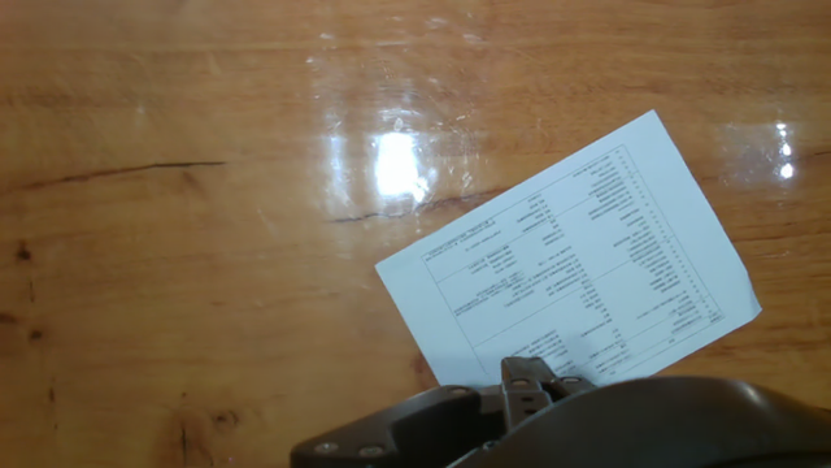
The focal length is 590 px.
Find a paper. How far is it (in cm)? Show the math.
Position in the image: (584, 274)
Edges: (431, 365), (710, 210)
Size in pixels = sqrt((710 - 431)^2 + (365 - 210)^2) = 319 px
True size ≈ 29.6 cm
Distance = focal length * true size / size in pixels = 590 * 29.6 / 319 = 54.7 cm
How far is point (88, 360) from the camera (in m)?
0.527
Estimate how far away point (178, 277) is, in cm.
53.3
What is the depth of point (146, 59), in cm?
53.8
